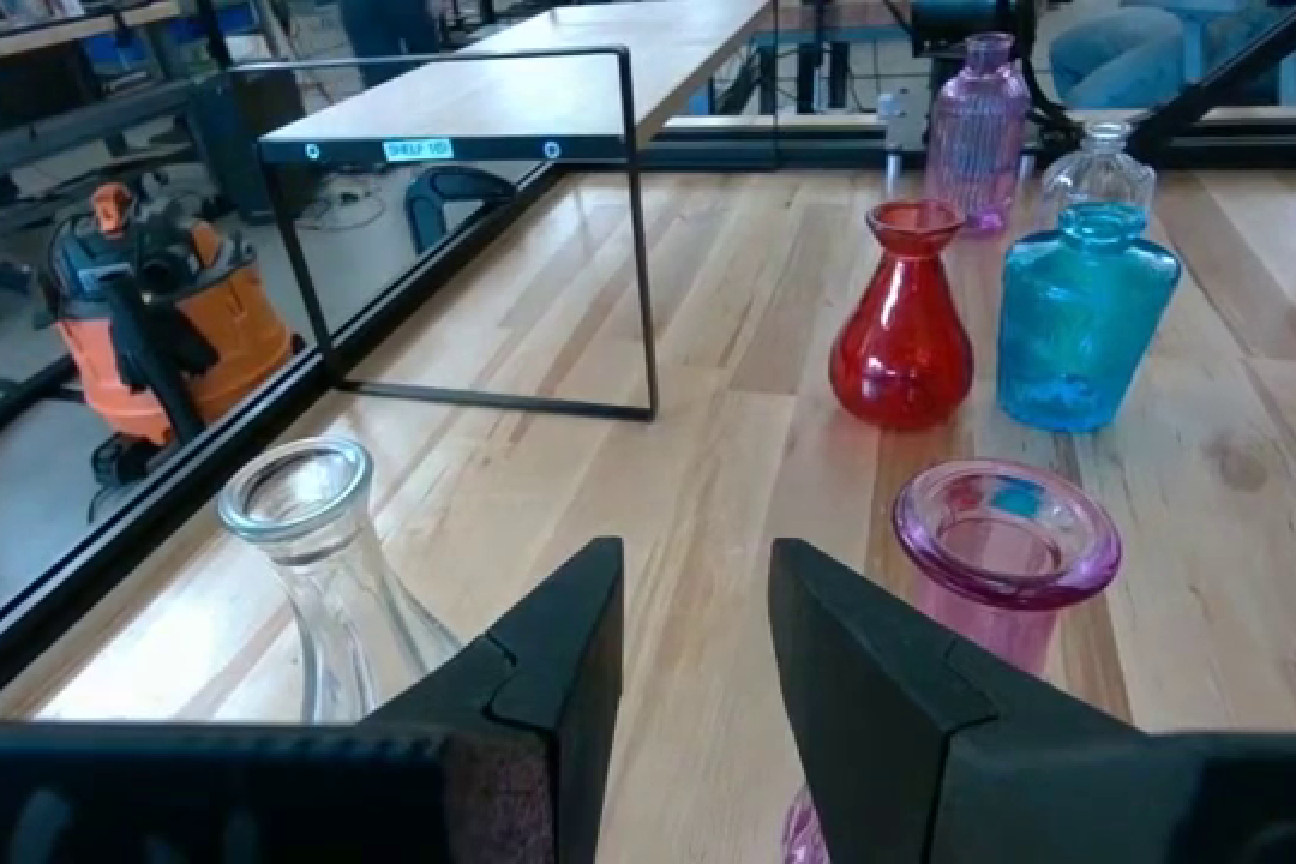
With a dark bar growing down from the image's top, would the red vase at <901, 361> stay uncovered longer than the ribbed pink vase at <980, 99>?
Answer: yes
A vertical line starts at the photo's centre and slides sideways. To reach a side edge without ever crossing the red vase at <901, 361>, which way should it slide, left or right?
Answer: left
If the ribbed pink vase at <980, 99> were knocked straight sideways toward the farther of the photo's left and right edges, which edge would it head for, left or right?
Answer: left
